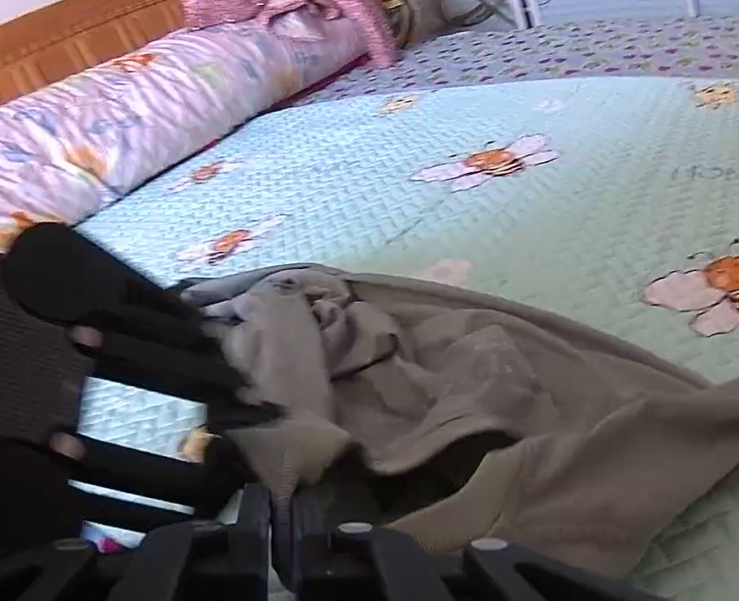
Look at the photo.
Please identify which of the green bee-print bedspread seen at (611, 187) and the grey-olive garment seen at (570, 393) is nearest the camera.
1. the grey-olive garment
2. the green bee-print bedspread
Answer: 1
What's the z-distance of the long floral bolster seen at (134, 121) from the camera?
1. 4636 mm
2. 2277 mm
3. 1118 mm
Answer: 3
How far does the green bee-print bedspread seen at (611, 187) sit from the wooden headboard seen at (35, 55)?
1. 1481 mm
2. 12089 mm
3. 2982 mm
4. 6005 mm
Answer: 1
